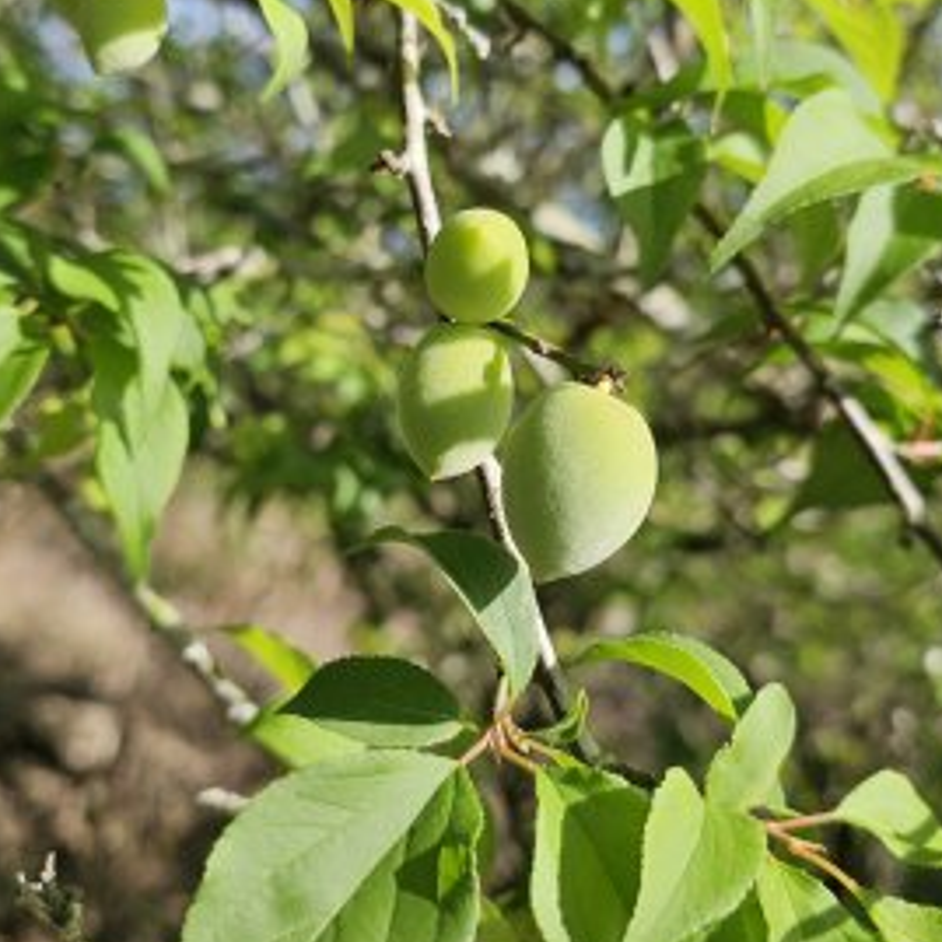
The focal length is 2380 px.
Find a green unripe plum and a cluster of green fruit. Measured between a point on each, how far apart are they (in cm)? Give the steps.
Green unripe plum: pixel (576, 478), depth ≈ 33.0 cm
Cluster of green fruit: pixel (555, 432), depth ≈ 33.3 cm
Offset across the image ≈ 0.7 cm
Depth offset = 33.3 - 33.0 = 0.3 cm
Distance = √(offset across the image² + depth offset²) = √(0.7² + 0.3²) = 0.8 cm
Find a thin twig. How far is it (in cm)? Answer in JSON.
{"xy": [428, 229], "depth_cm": 36.3}
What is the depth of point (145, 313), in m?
0.420
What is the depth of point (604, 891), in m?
0.322
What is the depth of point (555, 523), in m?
0.331
